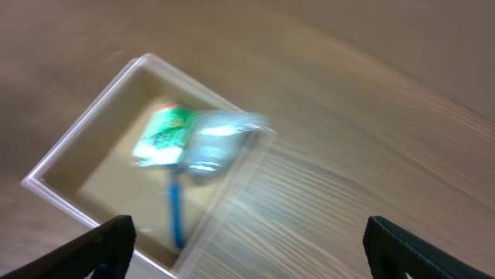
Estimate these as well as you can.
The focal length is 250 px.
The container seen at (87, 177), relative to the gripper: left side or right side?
left
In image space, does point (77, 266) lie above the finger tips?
no
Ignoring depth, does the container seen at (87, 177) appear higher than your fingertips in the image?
yes
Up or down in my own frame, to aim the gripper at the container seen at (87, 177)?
down
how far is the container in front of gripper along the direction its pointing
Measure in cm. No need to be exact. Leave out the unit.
23
